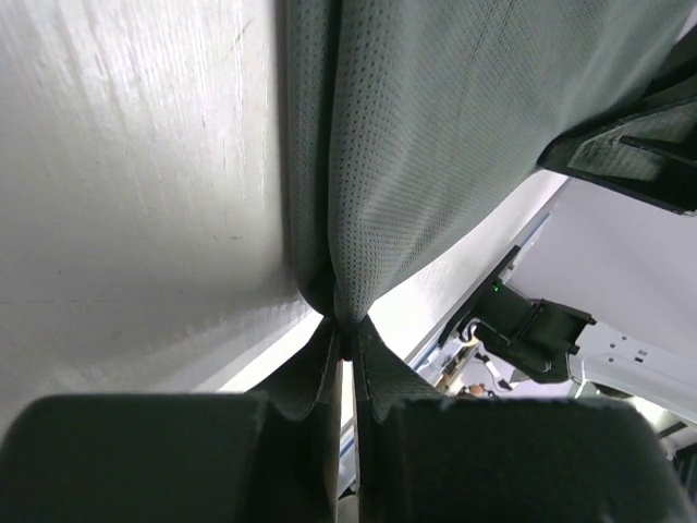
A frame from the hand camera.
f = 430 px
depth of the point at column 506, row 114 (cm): 15.6
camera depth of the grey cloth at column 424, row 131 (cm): 11.8
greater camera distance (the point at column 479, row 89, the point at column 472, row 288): point at column 472, row 288
